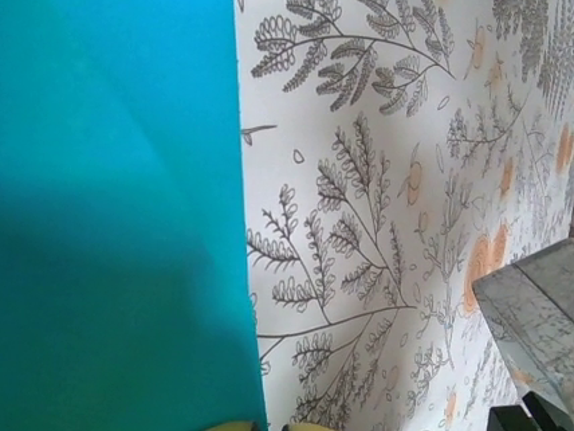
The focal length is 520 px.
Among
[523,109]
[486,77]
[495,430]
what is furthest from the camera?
[523,109]

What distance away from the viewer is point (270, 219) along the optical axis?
106mm

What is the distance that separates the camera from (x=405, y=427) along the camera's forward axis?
0.20 metres

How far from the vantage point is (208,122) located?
3.11 inches

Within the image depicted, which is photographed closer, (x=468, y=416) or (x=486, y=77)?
(x=486, y=77)

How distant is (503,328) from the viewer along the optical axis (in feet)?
0.32

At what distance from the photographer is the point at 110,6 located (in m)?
0.06

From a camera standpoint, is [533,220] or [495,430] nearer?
[495,430]

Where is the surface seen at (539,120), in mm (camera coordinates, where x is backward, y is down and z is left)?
(-322, -56, -150)

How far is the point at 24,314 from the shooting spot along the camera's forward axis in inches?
2.32

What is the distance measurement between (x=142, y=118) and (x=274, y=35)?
1.60 inches

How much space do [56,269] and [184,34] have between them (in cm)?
3.6

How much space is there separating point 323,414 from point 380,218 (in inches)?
2.23

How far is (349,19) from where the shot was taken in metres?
0.12

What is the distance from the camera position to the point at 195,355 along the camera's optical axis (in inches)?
3.09

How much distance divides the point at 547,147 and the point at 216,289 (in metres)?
0.34

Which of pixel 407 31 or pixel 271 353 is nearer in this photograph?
pixel 271 353

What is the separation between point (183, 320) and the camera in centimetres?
7.6

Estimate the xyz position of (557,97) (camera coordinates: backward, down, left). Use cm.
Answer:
(-36.1, -7.8, -18.0)

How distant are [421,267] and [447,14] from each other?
8.4cm

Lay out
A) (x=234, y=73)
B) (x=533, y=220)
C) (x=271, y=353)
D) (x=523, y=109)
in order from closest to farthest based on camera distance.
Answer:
(x=234, y=73) → (x=271, y=353) → (x=523, y=109) → (x=533, y=220)

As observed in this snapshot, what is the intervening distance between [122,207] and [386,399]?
0.458ft

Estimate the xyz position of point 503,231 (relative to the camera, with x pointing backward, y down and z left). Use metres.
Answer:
(-0.291, 0.009, -0.118)
